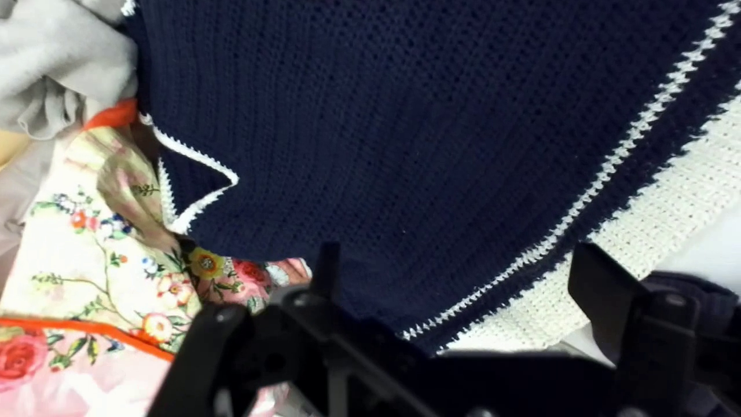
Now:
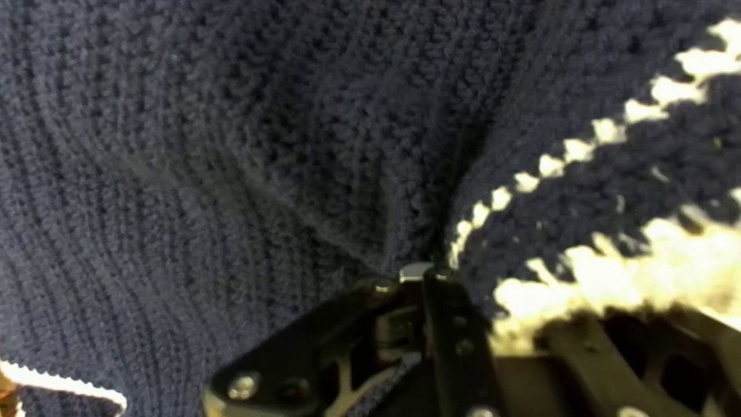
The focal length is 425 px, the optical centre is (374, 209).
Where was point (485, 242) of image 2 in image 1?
moved
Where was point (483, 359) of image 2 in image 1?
on the gripper
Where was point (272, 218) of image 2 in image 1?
[372, 93]
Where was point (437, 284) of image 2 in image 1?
on the gripper
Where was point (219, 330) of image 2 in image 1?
[314, 149]
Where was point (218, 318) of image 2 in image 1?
[316, 141]
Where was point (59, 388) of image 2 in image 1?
[189, 159]
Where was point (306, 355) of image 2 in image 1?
on the gripper
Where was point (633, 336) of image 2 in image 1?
on the gripper
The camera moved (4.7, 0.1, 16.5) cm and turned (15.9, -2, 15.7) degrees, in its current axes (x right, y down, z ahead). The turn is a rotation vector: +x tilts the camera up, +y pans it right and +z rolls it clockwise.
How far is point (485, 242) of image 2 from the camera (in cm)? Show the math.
Match in image 1: it moved, so can't triangulate
Depth ≈ 11.3 cm
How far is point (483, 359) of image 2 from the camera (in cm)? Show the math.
Match in image 1: it moves with the camera, so can't triangulate
Depth ≈ 8.4 cm
